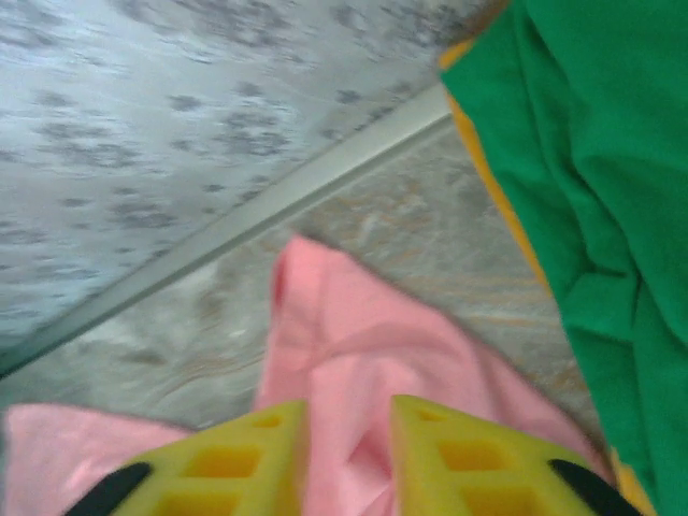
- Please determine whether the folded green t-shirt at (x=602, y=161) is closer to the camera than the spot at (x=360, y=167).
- yes
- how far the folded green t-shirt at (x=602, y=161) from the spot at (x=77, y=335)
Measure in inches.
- roughly 18.9 in
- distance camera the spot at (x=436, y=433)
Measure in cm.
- roughly 7.3 cm
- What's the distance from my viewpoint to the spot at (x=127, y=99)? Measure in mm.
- roughly 197 mm
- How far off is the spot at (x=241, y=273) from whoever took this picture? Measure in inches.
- roughly 11.3 in
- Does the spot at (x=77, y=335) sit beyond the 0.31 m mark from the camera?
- yes
